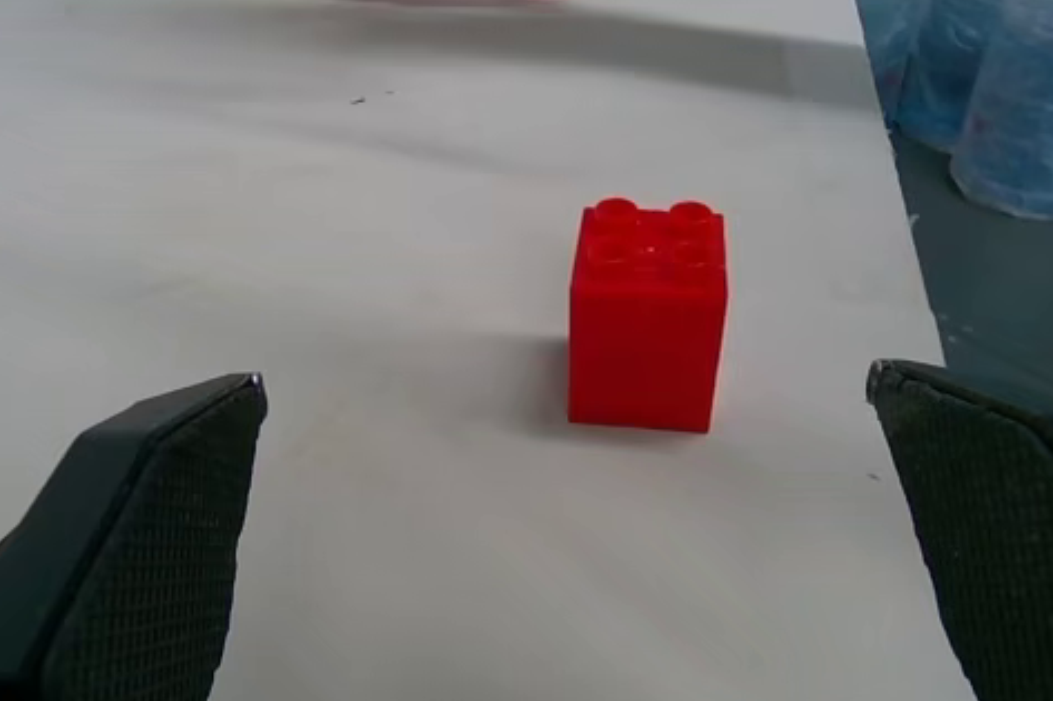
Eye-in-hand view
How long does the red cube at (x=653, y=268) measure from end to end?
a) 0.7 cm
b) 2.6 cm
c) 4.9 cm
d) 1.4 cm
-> c
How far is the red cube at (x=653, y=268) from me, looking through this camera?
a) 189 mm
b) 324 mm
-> a
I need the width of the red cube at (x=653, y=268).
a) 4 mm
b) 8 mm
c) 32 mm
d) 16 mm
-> c
